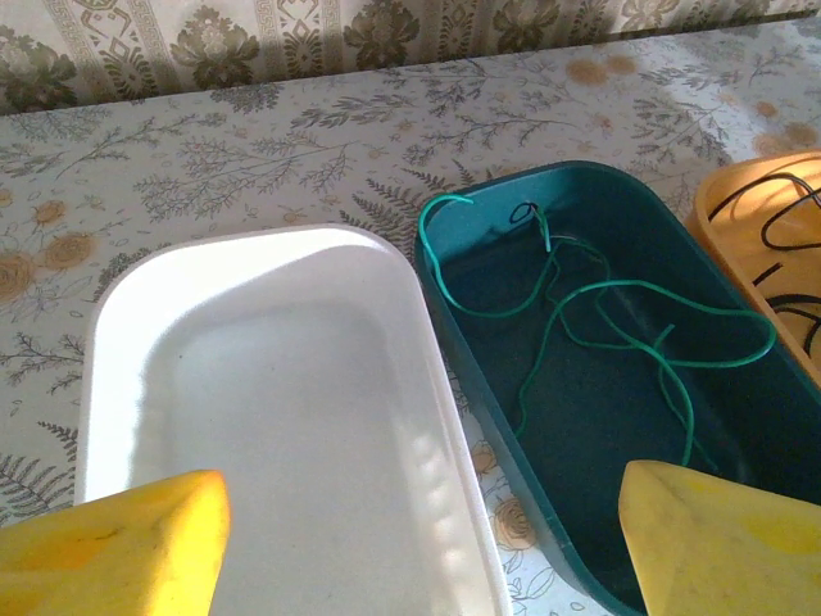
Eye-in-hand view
- So how far away from us is the white tray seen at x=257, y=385 in this picture, in meters?
= 0.294
- Left or right of the claw is the white tray?
= left
